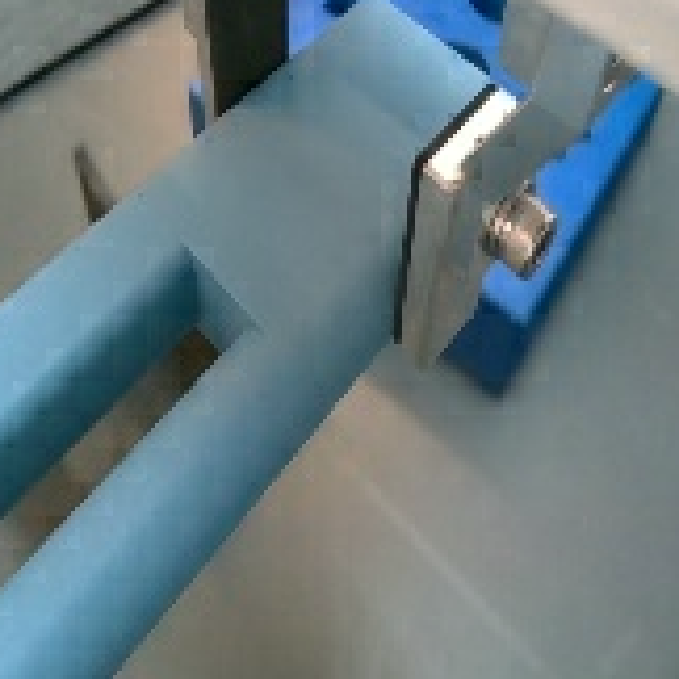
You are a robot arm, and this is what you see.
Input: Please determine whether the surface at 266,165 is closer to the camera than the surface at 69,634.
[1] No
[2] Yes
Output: 1
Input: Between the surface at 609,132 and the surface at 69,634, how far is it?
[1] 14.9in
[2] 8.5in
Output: 1
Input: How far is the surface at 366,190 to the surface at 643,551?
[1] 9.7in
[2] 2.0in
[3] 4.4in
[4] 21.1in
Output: 1
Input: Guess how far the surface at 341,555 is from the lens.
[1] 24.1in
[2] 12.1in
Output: 2
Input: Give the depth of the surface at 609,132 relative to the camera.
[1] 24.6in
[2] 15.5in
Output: 2
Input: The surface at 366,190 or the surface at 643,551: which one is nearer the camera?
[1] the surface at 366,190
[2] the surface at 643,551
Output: 1
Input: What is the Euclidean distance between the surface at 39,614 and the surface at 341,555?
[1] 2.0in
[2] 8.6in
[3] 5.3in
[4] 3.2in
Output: 2
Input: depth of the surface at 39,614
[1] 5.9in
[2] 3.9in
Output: 2
